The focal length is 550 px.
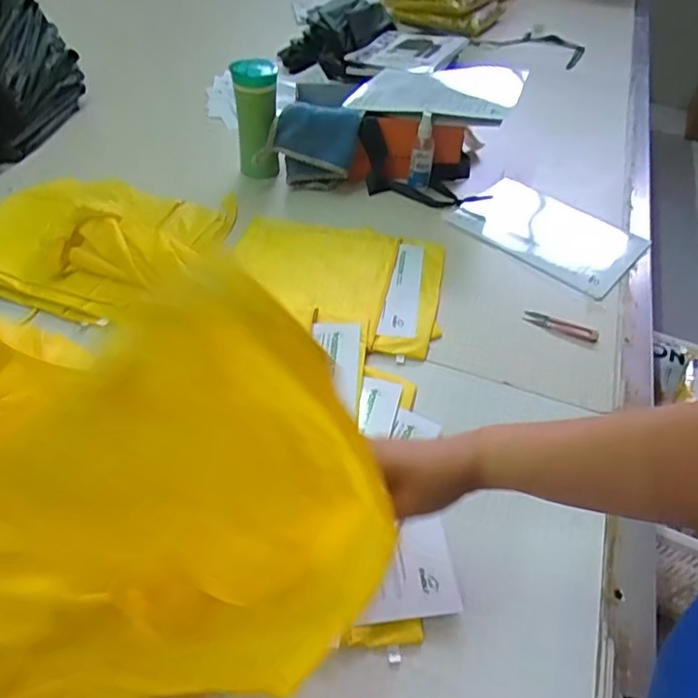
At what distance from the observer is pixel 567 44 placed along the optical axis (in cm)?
177.8

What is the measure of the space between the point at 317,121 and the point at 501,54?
119.0 cm

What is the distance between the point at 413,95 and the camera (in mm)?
956

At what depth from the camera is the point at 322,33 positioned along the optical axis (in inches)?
50.37

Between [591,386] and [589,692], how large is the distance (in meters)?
0.369

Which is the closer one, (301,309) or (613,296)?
(301,309)

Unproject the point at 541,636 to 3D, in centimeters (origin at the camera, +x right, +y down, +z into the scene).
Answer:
(17.2, 25.7, 49.3)

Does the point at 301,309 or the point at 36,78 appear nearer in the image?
the point at 301,309

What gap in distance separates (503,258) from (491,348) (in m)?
0.204

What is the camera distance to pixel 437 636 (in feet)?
1.623

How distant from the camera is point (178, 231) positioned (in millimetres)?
868

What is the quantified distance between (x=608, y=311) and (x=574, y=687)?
0.538 metres

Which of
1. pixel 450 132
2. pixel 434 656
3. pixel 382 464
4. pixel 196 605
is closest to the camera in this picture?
pixel 196 605

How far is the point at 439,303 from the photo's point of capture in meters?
0.791

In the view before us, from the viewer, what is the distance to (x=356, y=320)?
2.468 feet

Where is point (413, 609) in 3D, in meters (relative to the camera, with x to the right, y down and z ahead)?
(0.060, 0.240, 0.507)

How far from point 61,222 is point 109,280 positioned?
0.107m

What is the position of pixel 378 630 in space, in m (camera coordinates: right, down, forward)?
(0.026, 0.250, 0.490)

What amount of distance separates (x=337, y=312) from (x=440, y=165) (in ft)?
1.493

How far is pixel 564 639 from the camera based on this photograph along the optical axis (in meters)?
0.490

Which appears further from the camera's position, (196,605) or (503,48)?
(503,48)

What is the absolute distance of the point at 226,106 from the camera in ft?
4.091

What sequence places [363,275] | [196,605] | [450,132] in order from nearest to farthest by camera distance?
1. [196,605]
2. [363,275]
3. [450,132]
